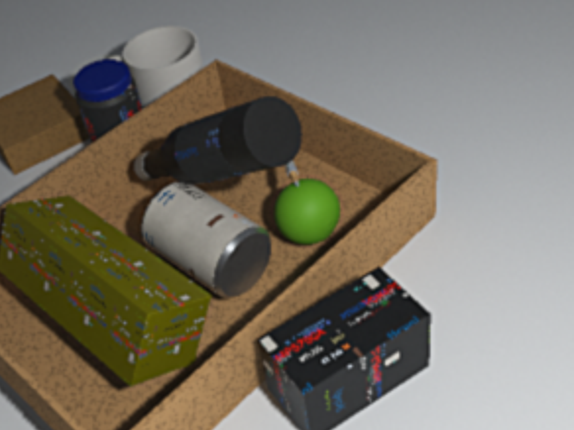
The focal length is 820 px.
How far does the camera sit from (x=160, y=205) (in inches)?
30.20

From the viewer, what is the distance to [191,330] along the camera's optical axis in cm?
69.5

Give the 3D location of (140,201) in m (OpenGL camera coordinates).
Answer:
(-0.160, 0.015, -0.879)

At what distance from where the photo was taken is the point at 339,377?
62.5 cm

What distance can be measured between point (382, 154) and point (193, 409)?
0.322 m

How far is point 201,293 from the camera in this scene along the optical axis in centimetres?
69.4

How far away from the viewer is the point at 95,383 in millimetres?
716

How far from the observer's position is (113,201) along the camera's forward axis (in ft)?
2.899

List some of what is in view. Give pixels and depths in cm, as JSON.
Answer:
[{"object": "box", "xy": [34, 124], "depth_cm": 93.9}]

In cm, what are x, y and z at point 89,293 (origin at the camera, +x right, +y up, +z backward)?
(-16.8, -6.7, -68.6)

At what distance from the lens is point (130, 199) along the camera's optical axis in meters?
0.883

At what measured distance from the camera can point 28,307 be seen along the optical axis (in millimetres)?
787
